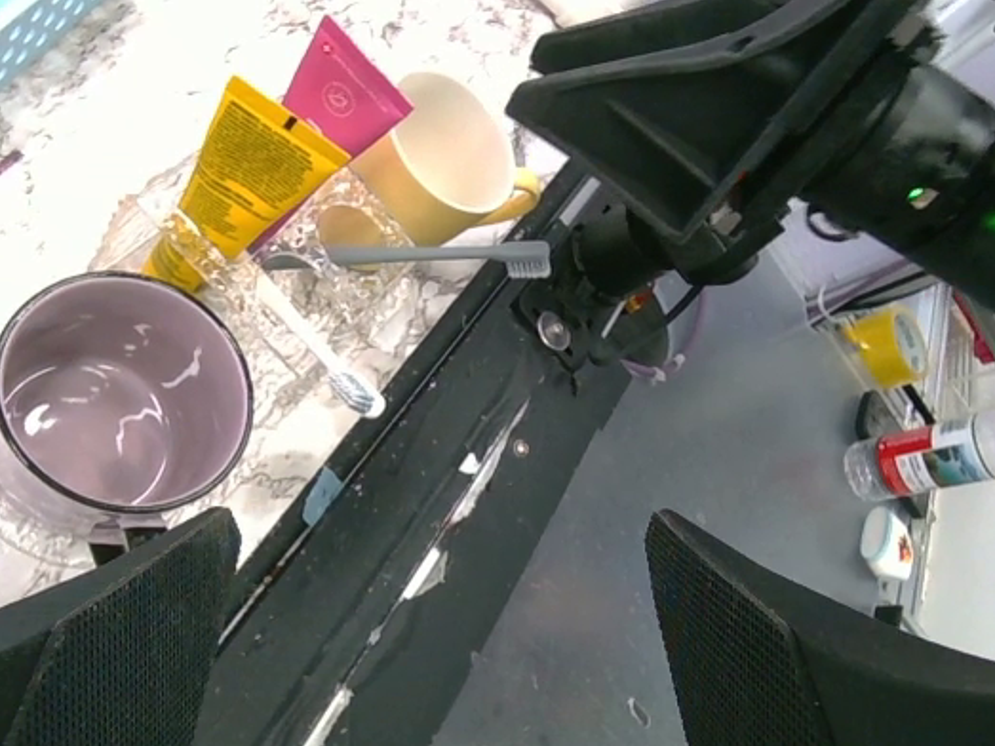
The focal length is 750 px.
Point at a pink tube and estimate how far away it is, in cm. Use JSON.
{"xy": [339, 94], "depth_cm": 29.7}
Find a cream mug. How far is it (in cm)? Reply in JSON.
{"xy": [444, 174], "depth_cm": 42.7}
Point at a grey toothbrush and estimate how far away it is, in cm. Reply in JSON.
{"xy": [526, 259], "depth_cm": 34.2}
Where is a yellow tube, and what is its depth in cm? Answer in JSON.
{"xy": [263, 160], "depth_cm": 27.0}
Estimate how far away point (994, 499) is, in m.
2.44
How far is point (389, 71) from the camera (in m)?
0.51
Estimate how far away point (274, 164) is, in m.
0.27
